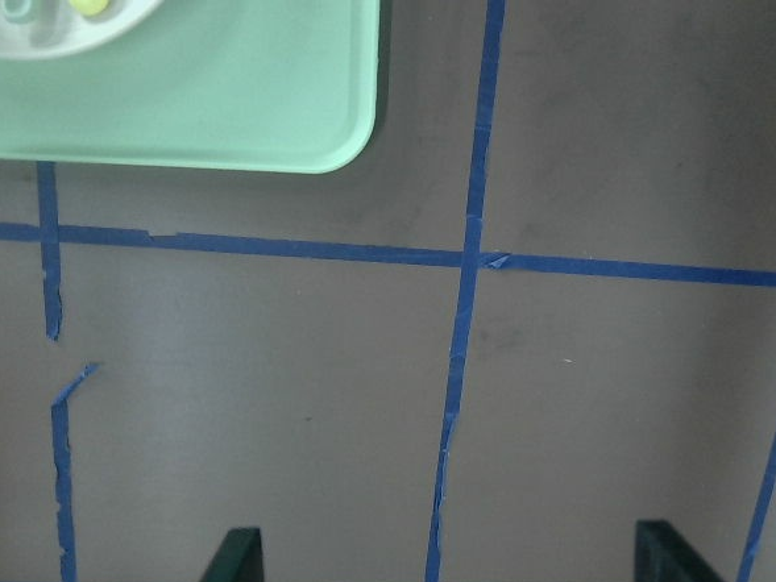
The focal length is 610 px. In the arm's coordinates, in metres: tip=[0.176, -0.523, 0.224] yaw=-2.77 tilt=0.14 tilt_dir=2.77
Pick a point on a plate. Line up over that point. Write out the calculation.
Plate: at (61, 32)
Spot straight below the gripper: (384, 341)
Offset right in the picture ≈ -0.165 m
Offset up in the picture ≈ 0.176 m
Picture right, in the arm's axes = (cos(yaw), sin(yaw)) = (cos(-2.77), sin(-2.77)) = (-0.932, -0.363)
Picture up, in the arm's axes = (-sin(yaw), cos(yaw)) = (0.363, -0.932)
Move = offset right × picture right + offset up × picture up = -0.165 × (-0.932, -0.363) + 0.176 × (0.363, -0.932) = (0.218, -0.104) m
Target = tip + move = (0.176, -0.523) + (0.218, -0.104) = (0.394, -0.627) m
Length of the move = √(0.218² + (-0.104)²) = 0.242 m
Already lined up (within 0.02 m)? 0.242 ≥ 0.02, so no
